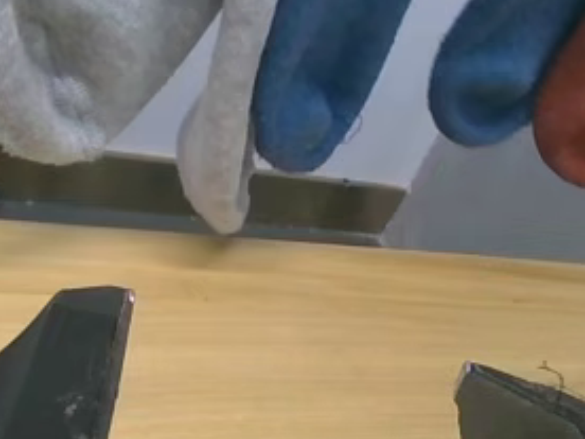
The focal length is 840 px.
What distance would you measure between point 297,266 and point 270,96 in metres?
0.082

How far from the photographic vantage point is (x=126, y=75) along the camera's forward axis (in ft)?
0.900

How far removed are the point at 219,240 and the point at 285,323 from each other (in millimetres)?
52

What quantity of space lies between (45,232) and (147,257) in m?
0.041

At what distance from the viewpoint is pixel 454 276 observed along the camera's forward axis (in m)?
0.361

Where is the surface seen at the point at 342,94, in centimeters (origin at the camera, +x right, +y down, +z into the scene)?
(1.8, -4.6, 32.4)

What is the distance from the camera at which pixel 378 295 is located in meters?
0.345

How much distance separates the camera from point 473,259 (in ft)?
1.216

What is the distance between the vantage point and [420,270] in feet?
1.185

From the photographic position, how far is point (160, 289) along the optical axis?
316 millimetres

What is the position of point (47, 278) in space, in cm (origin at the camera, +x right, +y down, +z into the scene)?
(-8.8, 2.1, 29.5)

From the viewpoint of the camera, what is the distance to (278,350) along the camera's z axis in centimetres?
30.9

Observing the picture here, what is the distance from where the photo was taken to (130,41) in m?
0.267

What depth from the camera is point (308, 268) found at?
352 millimetres

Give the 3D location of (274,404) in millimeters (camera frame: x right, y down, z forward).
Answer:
(-7, 64, 285)

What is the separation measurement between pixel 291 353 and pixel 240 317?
25 millimetres

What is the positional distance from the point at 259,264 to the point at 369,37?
0.101 metres
